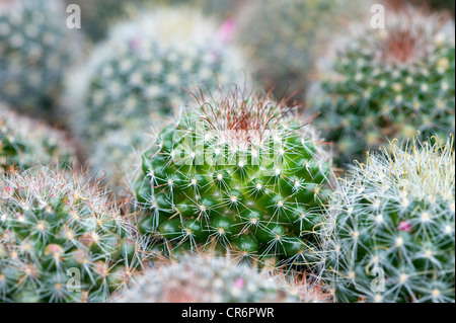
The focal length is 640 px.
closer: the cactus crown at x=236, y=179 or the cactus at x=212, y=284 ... The cactus.
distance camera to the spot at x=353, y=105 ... 0.269 meters.
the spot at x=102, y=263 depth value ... 0.191 meters.
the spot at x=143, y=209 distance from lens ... 0.211 meters.
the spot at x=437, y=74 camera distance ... 0.257 meters.
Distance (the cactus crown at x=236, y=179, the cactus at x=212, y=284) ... 0.039 meters.
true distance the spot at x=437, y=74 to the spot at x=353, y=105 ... 0.035 meters.
